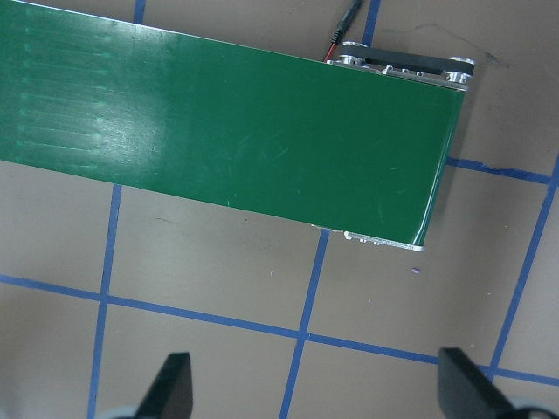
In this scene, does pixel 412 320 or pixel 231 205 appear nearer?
pixel 231 205

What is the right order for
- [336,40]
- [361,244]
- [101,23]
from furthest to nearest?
[361,244]
[336,40]
[101,23]

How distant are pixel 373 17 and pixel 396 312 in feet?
1.099

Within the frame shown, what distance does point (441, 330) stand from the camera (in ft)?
1.606

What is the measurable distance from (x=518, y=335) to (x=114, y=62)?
0.540 meters

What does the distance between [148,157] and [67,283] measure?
0.218 meters

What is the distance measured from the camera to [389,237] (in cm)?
39.3

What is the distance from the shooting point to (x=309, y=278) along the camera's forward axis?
48.0cm

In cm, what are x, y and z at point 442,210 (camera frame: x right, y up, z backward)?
(18.1, -0.2, -46.0)

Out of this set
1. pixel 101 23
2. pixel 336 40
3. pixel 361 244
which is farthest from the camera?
pixel 361 244

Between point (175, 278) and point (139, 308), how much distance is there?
6.1 cm

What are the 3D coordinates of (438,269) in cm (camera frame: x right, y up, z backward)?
(18.2, -7.1, -47.4)

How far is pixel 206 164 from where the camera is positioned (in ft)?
1.264

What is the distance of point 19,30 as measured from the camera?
0.369 m

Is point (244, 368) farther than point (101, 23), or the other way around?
point (244, 368)

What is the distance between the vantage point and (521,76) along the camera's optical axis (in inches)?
16.94

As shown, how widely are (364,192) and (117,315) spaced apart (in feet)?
1.100

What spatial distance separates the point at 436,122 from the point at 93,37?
1.063 feet

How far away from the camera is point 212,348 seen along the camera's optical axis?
501 millimetres

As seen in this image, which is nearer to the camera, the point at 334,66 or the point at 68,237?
the point at 334,66

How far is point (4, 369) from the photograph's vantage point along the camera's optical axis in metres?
0.514

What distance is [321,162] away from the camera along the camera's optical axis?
0.383 m

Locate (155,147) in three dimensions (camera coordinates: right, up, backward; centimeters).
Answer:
(-12.2, 5.8, -38.4)
